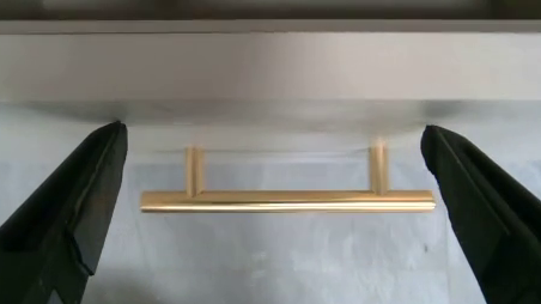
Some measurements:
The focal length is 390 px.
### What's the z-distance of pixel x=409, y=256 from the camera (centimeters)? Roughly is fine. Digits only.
56

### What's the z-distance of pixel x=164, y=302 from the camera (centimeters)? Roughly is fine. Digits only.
59

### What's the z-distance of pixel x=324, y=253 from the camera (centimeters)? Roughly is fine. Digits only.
55

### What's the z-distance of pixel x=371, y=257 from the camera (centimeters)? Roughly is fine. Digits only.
55

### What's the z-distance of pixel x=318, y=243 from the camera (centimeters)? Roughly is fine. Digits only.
55

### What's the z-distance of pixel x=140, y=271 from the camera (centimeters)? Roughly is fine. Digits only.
58

